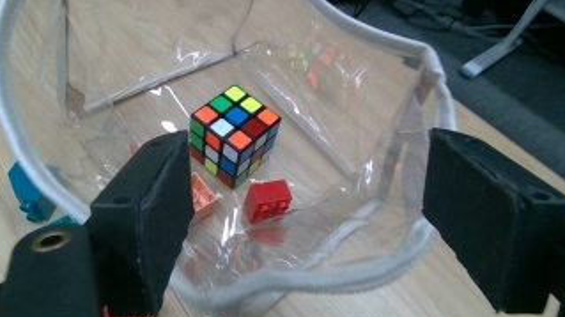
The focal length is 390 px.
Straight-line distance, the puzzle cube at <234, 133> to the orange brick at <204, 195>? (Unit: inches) 2.2in
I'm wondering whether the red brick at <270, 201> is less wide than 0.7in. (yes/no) no
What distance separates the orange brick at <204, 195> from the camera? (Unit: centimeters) 31.7cm
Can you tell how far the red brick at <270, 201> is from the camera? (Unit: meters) 0.308m
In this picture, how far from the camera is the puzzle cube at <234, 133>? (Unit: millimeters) 313mm
